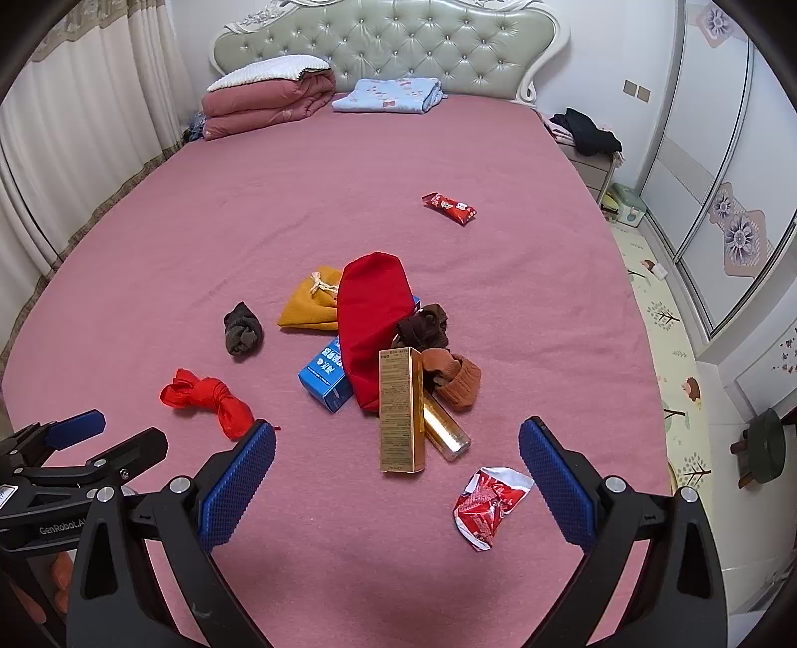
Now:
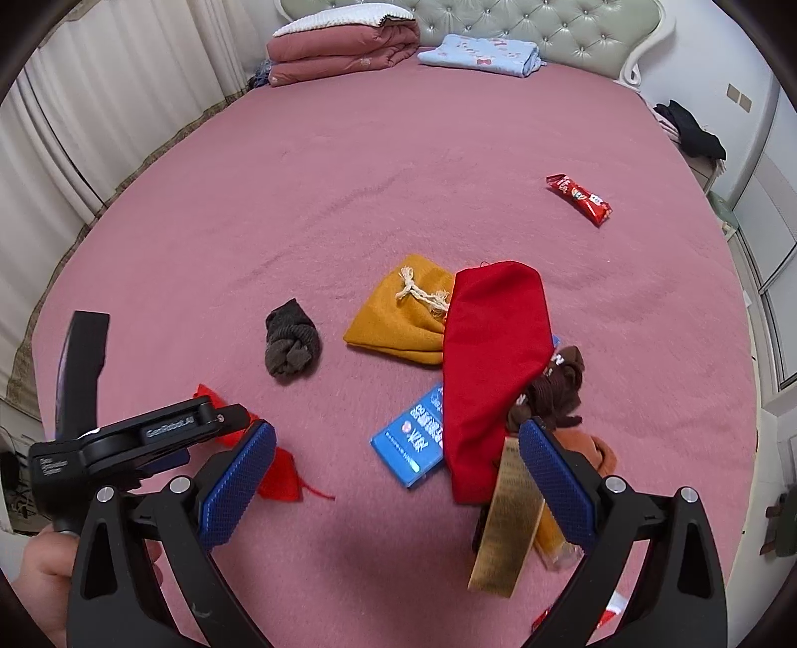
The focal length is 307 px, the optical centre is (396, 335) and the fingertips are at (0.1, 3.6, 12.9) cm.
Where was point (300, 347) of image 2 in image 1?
[249, 331]
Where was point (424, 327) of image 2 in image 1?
[329, 306]
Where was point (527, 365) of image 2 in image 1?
[395, 314]
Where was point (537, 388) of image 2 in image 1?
[401, 325]
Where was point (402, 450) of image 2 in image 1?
[319, 375]
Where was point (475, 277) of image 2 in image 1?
[354, 265]
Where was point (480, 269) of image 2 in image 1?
[357, 260]
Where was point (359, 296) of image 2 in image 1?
[287, 299]
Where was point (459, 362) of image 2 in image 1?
[347, 317]
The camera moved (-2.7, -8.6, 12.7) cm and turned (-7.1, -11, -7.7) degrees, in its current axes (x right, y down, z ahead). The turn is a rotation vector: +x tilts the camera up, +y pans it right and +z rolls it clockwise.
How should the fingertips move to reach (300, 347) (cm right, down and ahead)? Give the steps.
In image 1: (249, 331)
Lens distortion: small
With the camera's turn undone = (249, 331) rotated by (7.1, 11, 7.7) degrees = (319, 279)
Parallax in y = 279 − 347 = -68 px
Pixels from centre = 279 − 335 = -56 px
Depth = (focal length × move down − pixels from centre × move ahead) / parallax = (307 × (-8.6) − (-56) × 12.7) / (-68) = (-2640.2 − (-711.2)) / (-68) = -1929 / (-68) = 28.4 cm
Right of the camera ≈ -9.2 cm
Down from the camera ≈ 1.1 cm
From the fingertips = (right, down, depth) − fingertips = (-9.2, 1.1, 28.4) − (0.1, 3.6, 12.9) = (-9.3, -2.5, 15.5) cm
Between the fingers? no
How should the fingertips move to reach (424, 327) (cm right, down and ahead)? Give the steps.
In image 1: (329, 306)
Lens distortion: small
With the camera's turn undone = (329, 306) rotated by (7.1, 11, 7.7) degrees = (395, 263)
Parallax in y = 263 − 327 = -64 px
Pixels from centre = 263 − 335 = -72 px
Depth = (focal length × move down − pixels from centre × move ahead) / parallax = (307 × (-8.6) − (-72) × 12.7) / (-64) = (-2640.2 − (-914.4)) / (-64) = -1725.8 / (-64) = 27.0 cm
Right of the camera = (x − centre x) × depth / focal length = (424 − 396) × 27.0 / 307 = 2.5 cm
Down from the camera = (y − centre y) × depth / focal length = (327 − 335) × 27.0 / 307 = -0.7 cm
From the fingertips = (right, down, depth) − fingertips = (2.5, -0.7, 27.0) − (0.1, 3.6, 12.9) = (2.4, -4.3, 14.1) cm
Between the fingers? no
